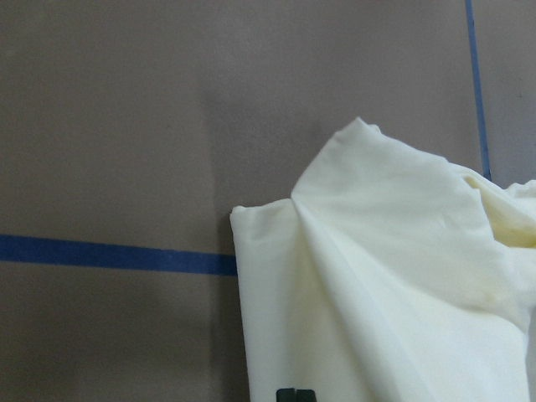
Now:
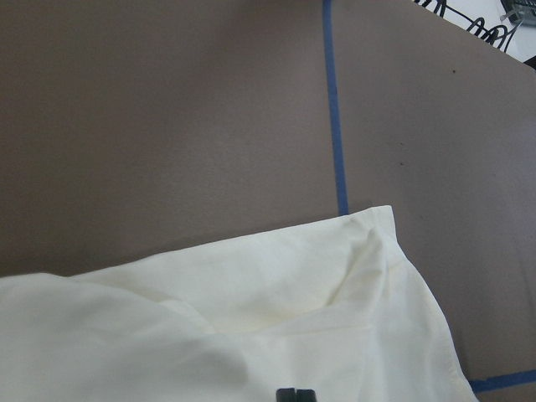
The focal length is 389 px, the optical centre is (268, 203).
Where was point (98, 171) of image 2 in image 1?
[320, 64]
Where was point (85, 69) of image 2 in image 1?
out of view
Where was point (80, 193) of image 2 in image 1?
[311, 79]
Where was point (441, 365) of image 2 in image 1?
out of view
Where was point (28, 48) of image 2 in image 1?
out of view
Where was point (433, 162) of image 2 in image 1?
out of view
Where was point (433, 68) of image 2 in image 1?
out of view
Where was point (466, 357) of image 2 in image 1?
out of view
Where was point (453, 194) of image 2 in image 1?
out of view
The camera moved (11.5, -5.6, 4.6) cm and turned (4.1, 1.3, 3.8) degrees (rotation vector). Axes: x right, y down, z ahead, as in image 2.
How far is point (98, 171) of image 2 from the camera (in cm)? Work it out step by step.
Same point in image 1: (320, 64)
Lens distortion: small
With the camera's turn undone = (320, 64) rotated by (-4.1, -1.3, -3.8) degrees = (302, 92)
Parallax in x = 302 − 98 = 204 px
Pixels from centre = 302 − 268 = 34 px
Depth = (focal length × move right − pixels from centre × move ahead) / parallax = (389 × 11.5 − 34 × 4.6) / 204 = (4473.5 − 156.4) / 204 = 4317.1 / 204 = 21.2 cm
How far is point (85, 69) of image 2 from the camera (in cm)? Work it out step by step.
Same point in image 1: out of view, so can't triangulate
Estimated depth ≈ 22.5 cm
